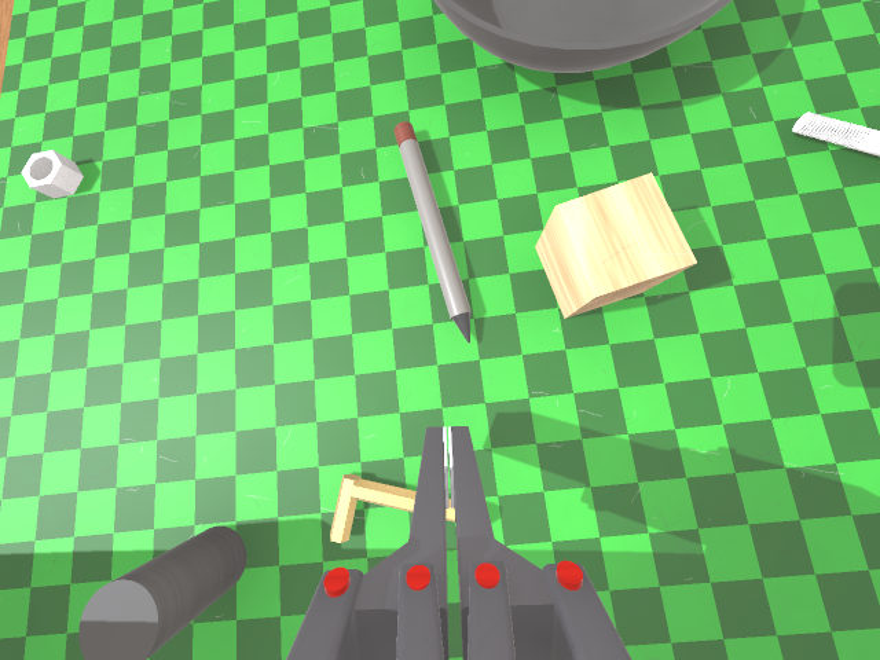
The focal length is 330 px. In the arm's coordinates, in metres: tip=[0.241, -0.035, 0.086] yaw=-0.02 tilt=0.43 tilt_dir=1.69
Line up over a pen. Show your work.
Pen: pixel (433, 228)
Where the gripper would land: (450, 436)
Error right in the image: about -0.004 m
Error up in the image: about 0.089 m
Image right, in the arm's axes = (cos(yaw), sin(yaw)) = (cos(-0.02), sin(-0.02)) = (1.000, -0.020)
Image up, in the arm's axes = (-sin(yaw), cos(yaw)) = (0.020, 1.000)
Move = error right * image right + error up * image up = -0.004 * (1.000, -0.020) + 0.089 * (0.020, 1.000) = (-0.002, 0.089) m
New position = tip + move = (0.241, -0.035) + (-0.002, 0.089) = (0.239, 0.054) m
Distance to move = sqrt((-0.002)^2 + 0.089^2) = 0.089 m
Lined up already (within 0.02 m)? 0.089 >= 0.02, so no
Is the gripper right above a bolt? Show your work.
Bolt: pixel (839, 132)
Where the gripper would land: (450, 436)
Error right in the image: about 0.170 m
Error up in the image: about 0.121 m
Image right, in the arm's axes = (cos(yaw), sin(yaw)) = (cos(-0.02), sin(-0.02)) = (1.000, -0.020)
Image up, in the arm's axes = (-sin(yaw), cos(yaw)) = (0.020, 1.000)
Move = error right * image right + error up * image up = 0.170 * (1.000, -0.020) + 0.121 * (0.020, 1.000) = (0.172, 0.118) m
New position = tip + move = (0.241, -0.035) + (0.172, 0.118) = (0.413, 0.083) m
Distance to move = sqrt(0.172^2 + 0.118^2) = 0.209 m
Lined up (within 0.02 m)? 0.209 >= 0.02, so no
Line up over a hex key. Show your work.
Hex key: pixel (373, 494)
Where the gripper would land: (450, 436)
Error right in the image: about -0.031 m
Error up in the image: about -0.021 m
Image right, in the arm's axes = (cos(yaw), sin(yaw)) = (cos(-0.02), sin(-0.02)) = (1.000, -0.020)
Image up, in the arm's axes = (-sin(yaw), cos(yaw)) = (0.020, 1.000)
Move = error right * image right + error up * image up = -0.031 * (1.000, -0.020) + (-0.021) * (0.020, 1.000) = (-0.031, -0.020) m
New position = tip + move = (0.241, -0.035) + (-0.031, -0.020) = (0.210, -0.055) m
Distance to move = sqrt((-0.031)^2 + (-0.020)^2) = 0.037 m
Lined up already (within 0.02 m)? 0.037 >= 0.02, so no
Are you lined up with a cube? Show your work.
Cube: pixel (611, 245)
Where the gripper would land: (450, 436)
Error right in the image: about 0.059 m
Error up in the image: about 0.066 m
Image right, in the arm's axes = (cos(yaw), sin(yaw)) = (cos(-0.02), sin(-0.02)) = (1.000, -0.020)
Image up, in the arm's axes = (-sin(yaw), cos(yaw)) = (0.020, 1.000)
Move = error right * image right + error up * image up = 0.059 * (1.000, -0.020) + 0.066 * (0.020, 1.000) = (0.060, 0.065) m
New position = tip + move = (0.241, -0.035) + (0.060, 0.065) = (0.301, 0.030) m
Distance to move = sqrt(0.060^2 + 0.065^2) = 0.088 m
Lined up (within 0.02 m)? 0.088 >= 0.02, so no
